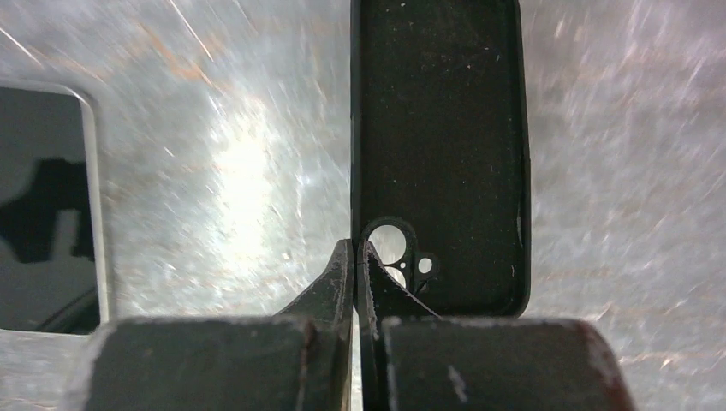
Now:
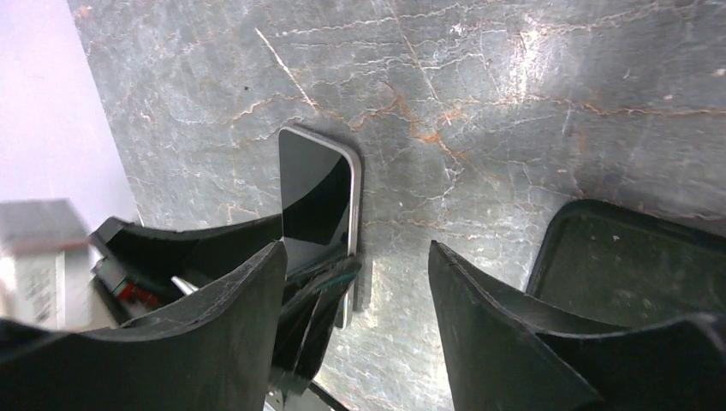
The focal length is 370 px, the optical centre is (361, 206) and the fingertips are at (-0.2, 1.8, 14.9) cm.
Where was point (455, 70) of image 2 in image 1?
[207, 5]
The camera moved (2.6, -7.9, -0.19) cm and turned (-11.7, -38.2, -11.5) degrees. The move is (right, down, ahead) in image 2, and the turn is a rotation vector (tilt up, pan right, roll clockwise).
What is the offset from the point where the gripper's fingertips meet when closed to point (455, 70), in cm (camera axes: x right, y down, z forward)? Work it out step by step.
Same point in image 1: (207, 5)
Lens distortion: small
With the camera's turn undone = (207, 5) rotated by (11.7, 38.2, 11.5) degrees = (519, -110)
Shift in y = -110 - 70 = -180 px
Pixels from centre = -110 - 206 = -316 px
Depth = (focal length * move down - pixels from centre * move ahead) / shift = (370 * (-7.9) - (-316) * (-0.19)) / (-180) = (-2923 - 60.04) / (-180) = -2983.04 / (-180) = 16.6 cm
Right of the camera = (x - centre x) * depth / focal length = (455 - 361) * 16.6 / 370 = 4.2 cm
Down from the camera = (y - centre y) * depth / focal length = (70 - 206) * 16.6 / 370 = -6.1 cm
Offset = (right, down, depth) - fingertips = (4.2, -6.1, 16.6) - (-0.2, 1.8, 14.9) = (4.4, -7.9, 1.7) cm
Would the fingertips close on that exact spot? no
